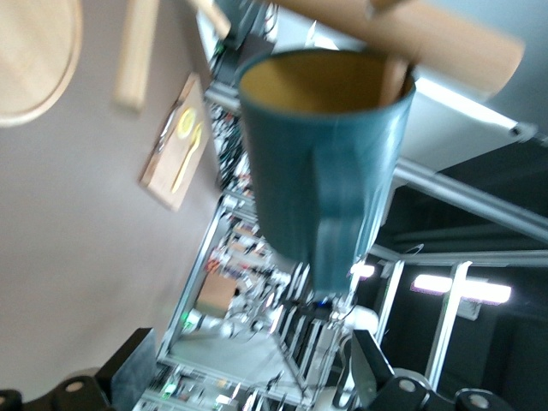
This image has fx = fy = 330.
point (141, 380)/point (250, 52) closer to camera ... point (141, 380)
point (100, 310) observed depth ... 65.4 cm
larger camera distance point (108, 256) or point (165, 262) ... point (165, 262)
lens-to-point (72, 118) distance ... 34.6 cm
measured depth of point (139, 159) ... 57.0 cm
